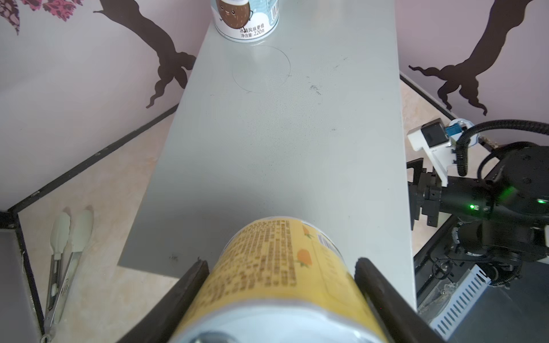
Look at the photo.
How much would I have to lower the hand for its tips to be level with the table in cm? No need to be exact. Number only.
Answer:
5
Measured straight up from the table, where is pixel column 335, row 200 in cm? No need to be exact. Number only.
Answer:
0
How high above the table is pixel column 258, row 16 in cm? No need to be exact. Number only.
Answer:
2
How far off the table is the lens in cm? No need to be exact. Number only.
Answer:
15
